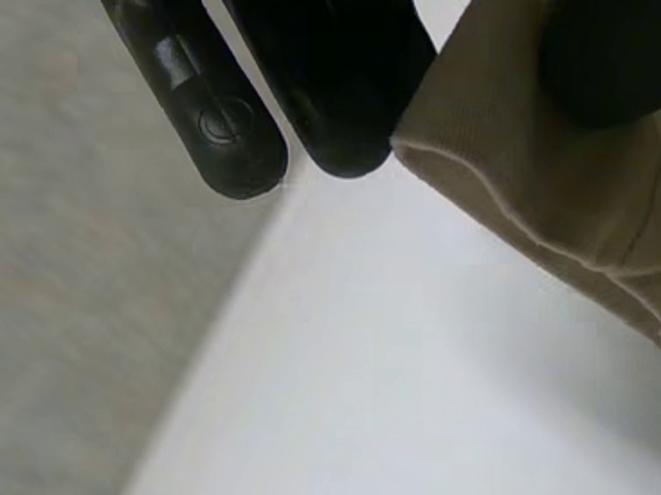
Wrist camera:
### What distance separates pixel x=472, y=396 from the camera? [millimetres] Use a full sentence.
In this image, the depth of pixel x=472, y=396 is roughly 308 millimetres.

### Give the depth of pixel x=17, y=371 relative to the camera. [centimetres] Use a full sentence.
In camera coordinates, pixel x=17, y=371 has a depth of 65.1 centimetres.

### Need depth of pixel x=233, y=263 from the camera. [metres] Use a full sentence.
The camera sees pixel x=233, y=263 at a depth of 0.662 metres.

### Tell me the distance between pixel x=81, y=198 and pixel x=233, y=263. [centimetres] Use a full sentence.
A string stretched from pixel x=81, y=198 to pixel x=233, y=263 would measure 14.0 centimetres.

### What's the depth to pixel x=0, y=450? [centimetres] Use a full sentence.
The distance between the lens and pixel x=0, y=450 is 66.1 centimetres.

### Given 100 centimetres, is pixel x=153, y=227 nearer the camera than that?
Yep

